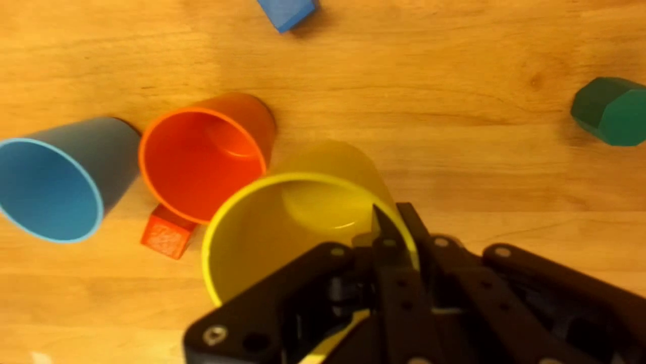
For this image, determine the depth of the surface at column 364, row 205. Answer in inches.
That's 8.3in.
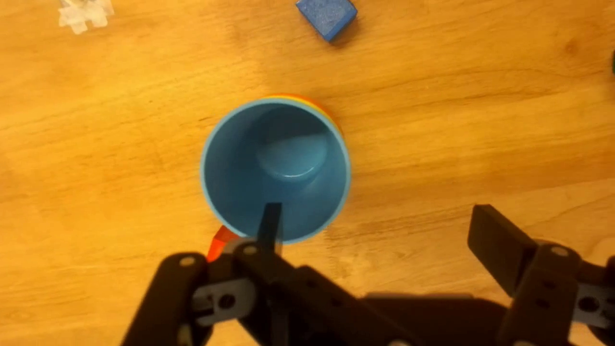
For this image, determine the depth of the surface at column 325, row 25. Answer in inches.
That's 9.6in.
